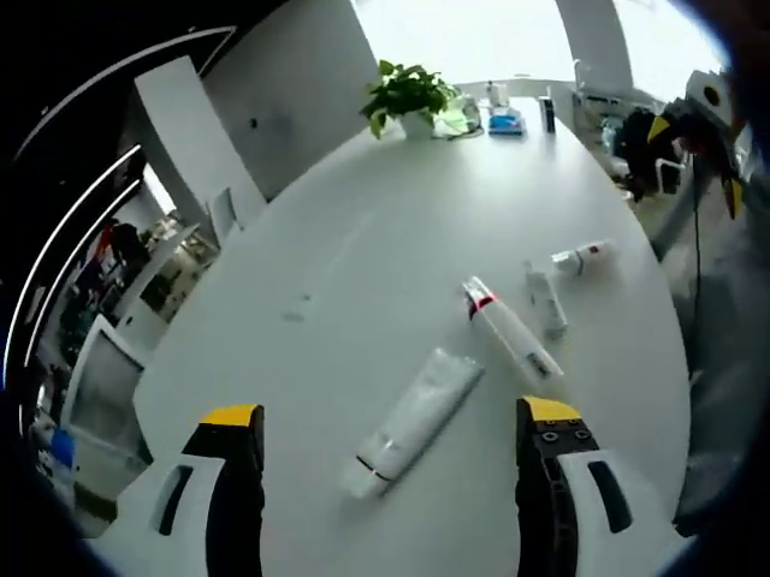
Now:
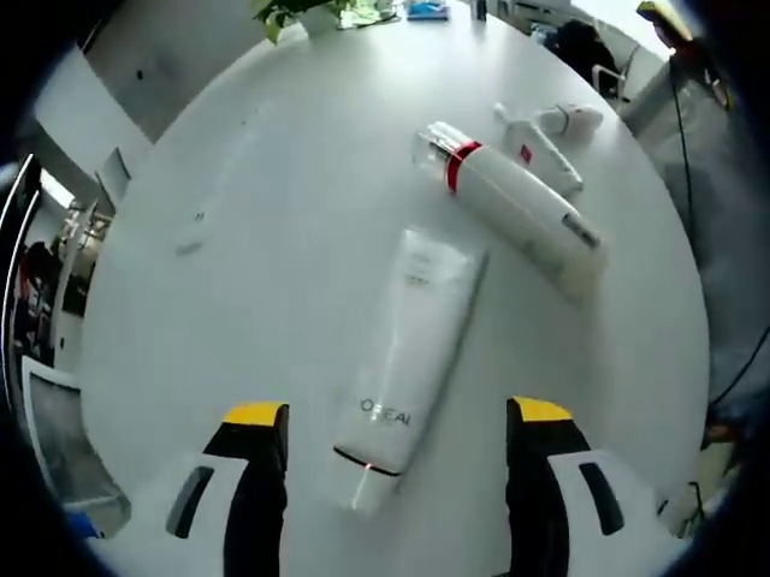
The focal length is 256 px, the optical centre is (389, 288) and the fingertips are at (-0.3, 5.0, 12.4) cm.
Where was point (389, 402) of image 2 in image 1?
[396, 440]
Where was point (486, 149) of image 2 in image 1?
[496, 302]
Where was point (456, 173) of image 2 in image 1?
[474, 316]
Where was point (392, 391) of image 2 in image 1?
[400, 435]
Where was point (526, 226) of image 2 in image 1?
[507, 356]
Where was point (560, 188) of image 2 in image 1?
[547, 328]
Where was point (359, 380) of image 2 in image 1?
[383, 426]
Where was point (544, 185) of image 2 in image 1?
[526, 330]
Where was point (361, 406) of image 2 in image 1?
[381, 438]
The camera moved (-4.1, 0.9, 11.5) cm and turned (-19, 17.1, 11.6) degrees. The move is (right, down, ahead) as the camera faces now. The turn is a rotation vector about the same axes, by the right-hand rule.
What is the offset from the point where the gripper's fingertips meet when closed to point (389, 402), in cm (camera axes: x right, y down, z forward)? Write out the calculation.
Same point in image 1: (396, 440)
Lens distortion: too large to triangulate
Depth by eye ≈ 13.1 cm
Right of the camera ≈ 0.0 cm
Down from the camera ≈ 6.3 cm
From the fingertips = (right, down, depth) − fingertips = (0.0, 6.3, 13.1) − (-0.3, 5.0, 12.4) = (0.3, 1.3, 0.7) cm
Is that point where the fingertips would close? maybe
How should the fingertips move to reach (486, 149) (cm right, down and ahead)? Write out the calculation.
Same point in image 1: (496, 302)
Lens distortion: too large to triangulate
Depth by eye ≈ 15.1 cm
Right of the camera ≈ 6.8 cm
Down from the camera ≈ -9.7 cm
From the fingertips = (right, down, depth) − fingertips = (6.8, -9.7, 15.1) − (-0.3, 5.0, 12.4) = (7.1, -14.7, 2.7) cm
Is that point where the fingertips would close? no
